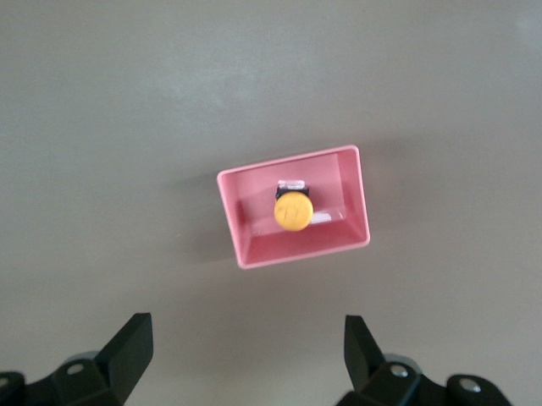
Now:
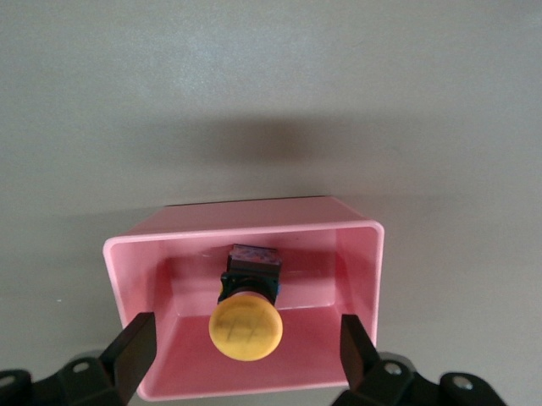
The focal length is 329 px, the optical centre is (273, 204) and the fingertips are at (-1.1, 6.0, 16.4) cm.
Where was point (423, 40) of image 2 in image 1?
[371, 48]
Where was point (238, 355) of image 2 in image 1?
[291, 226]
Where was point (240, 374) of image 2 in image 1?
[293, 252]
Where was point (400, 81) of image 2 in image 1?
[362, 74]
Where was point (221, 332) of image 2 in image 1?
[280, 214]
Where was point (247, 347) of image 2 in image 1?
[296, 220]
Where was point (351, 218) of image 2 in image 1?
[340, 148]
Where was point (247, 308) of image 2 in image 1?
[292, 197]
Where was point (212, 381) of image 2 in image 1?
[278, 257]
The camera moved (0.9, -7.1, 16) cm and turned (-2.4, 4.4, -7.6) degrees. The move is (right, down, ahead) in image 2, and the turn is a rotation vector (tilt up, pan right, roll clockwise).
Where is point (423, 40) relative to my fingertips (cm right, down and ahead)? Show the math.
In image 1: (371, 48)
Lens distortion: small
Corrected for the turn = (371, 48) rotated by (2.4, -4.4, 7.6) degrees = (366, 47)
Parallax in x = 366 - 423 = -57 px
Pixels from centre = 366 - 273 = 93 px
Depth = (focal length × move right - pixels from centre × move ahead) / parallax = (329 × 0.9 - 93 × 16) / (-57) = (296.1 - 1488) / (-57) = -1191.9 / (-57) = 20.9 cm
Right of the camera ≈ 9.7 cm
Down from the camera ≈ -10.6 cm
From the fingertips = (right, down, depth) - fingertips = (9.7, -10.6, 20.9) - (-1.1, 6.0, 16.4) = (10.8, -16.6, 4.5) cm
If I closed now, would that point be between the fingertips? no
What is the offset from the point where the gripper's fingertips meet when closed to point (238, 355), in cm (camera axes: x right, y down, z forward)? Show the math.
In image 1: (291, 226)
Lens distortion: small
Corrected for the turn = (291, 226) rotated by (2.4, -4.4, 7.6) degrees = (264, 213)
Parallax in y = 213 - 355 = -142 px
Pixels from centre = 213 - 204 = 9 px
Depth = (focal length × move down - pixels from centre × move ahead) / parallax = (329 × (-7.1) - 9 × 16) / (-142) = (-2335.9 - 144) / (-142) = -2479.9 / (-142) = 17.5 cm
Right of the camera = (x - centre x) × depth / focal length = (238 - 273) × 17.5 / 329 = -1.9 cm
Down from the camera = (y - centre y) × depth / focal length = (355 - 204) × 17.5 / 329 = 8.0 cm
From the fingertips = (right, down, depth) - fingertips = (-1.9, 8.0, 17.5) - (-1.1, 6.0, 16.4) = (-0.8, 2.0, 1.1) cm
If I closed now, would that point be between the fingertips? no
